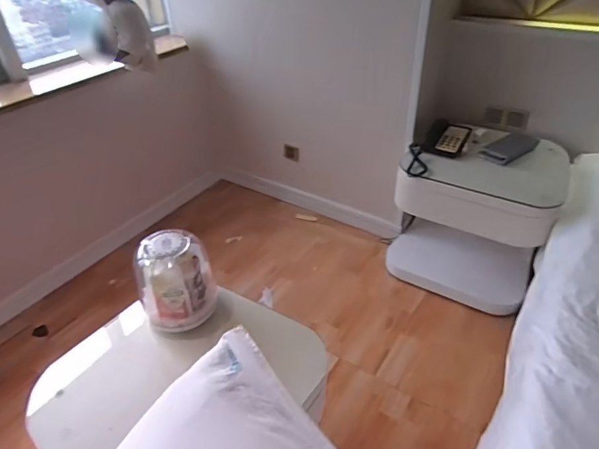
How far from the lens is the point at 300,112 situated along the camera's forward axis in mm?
2196

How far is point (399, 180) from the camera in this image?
1.756m

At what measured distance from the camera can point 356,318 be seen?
1.783 meters

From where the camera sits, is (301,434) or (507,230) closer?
(301,434)

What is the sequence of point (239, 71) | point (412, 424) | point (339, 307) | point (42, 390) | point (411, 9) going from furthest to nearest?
point (239, 71)
point (339, 307)
point (411, 9)
point (412, 424)
point (42, 390)

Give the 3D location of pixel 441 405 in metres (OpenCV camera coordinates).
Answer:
(0.482, 0.614, 1.474)

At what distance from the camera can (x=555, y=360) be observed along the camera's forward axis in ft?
3.374

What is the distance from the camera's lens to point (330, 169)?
225.8 centimetres

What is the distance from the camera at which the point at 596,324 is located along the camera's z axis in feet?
3.690

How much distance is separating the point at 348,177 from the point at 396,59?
2.125 ft

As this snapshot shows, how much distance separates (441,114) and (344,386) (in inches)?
52.11

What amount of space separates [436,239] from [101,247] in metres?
1.615

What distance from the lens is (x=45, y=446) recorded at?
33.76 inches

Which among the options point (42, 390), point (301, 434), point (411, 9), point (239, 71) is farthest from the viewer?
point (239, 71)

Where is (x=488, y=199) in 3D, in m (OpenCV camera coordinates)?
(0.677, -0.091, 1.561)

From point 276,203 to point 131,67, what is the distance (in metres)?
1.023

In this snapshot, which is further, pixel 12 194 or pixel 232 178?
pixel 232 178

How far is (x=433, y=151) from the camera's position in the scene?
1.761m

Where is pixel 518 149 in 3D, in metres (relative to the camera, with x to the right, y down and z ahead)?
(0.872, -0.298, 1.738)

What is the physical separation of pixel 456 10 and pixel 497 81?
1.200 ft

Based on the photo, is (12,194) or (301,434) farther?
(12,194)

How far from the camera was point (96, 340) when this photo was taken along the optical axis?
1021 mm

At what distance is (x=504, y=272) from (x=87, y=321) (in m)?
1.731
